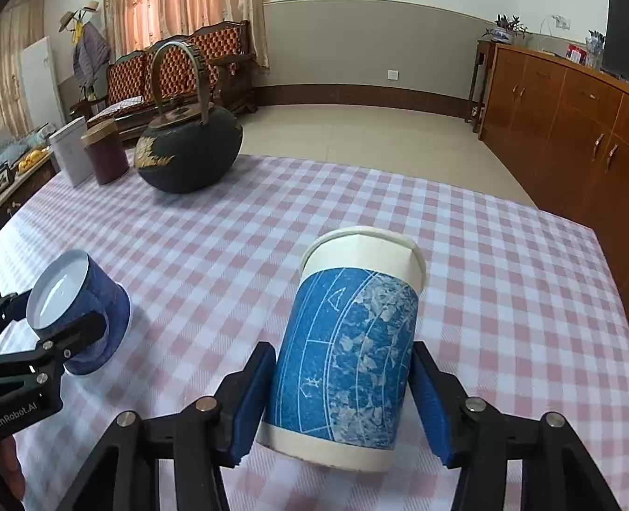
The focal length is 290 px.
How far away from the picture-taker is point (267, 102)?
224.2 cm

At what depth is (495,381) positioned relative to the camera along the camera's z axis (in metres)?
0.139

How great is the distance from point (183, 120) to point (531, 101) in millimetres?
1562

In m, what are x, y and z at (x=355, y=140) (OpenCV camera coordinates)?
(0.229, -0.680, 1.583)

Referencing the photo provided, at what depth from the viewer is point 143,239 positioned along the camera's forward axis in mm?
268

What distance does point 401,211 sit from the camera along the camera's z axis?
0.272 m

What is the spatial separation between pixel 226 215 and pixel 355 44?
7.346 feet

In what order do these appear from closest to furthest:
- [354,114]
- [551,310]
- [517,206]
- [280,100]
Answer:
[551,310]
[517,206]
[354,114]
[280,100]

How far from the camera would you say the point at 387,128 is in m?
1.744

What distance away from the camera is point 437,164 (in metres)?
1.351

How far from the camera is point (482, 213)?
0.265 meters

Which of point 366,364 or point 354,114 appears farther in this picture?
point 354,114

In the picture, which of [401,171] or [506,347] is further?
[401,171]

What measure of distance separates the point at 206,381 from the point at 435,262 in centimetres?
19.1

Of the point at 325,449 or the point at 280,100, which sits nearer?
the point at 325,449

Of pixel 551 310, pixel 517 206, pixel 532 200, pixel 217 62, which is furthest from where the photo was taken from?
pixel 217 62

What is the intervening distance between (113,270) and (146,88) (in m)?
2.626

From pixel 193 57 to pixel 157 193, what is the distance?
0.618 feet

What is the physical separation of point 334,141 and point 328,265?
1628 millimetres

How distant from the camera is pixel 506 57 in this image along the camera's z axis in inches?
44.06

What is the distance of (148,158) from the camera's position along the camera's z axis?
0.886 feet

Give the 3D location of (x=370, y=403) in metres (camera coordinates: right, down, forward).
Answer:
(0.016, 0.044, 0.076)

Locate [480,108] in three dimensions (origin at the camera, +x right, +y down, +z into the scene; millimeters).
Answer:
(1174, -1097, 1628)
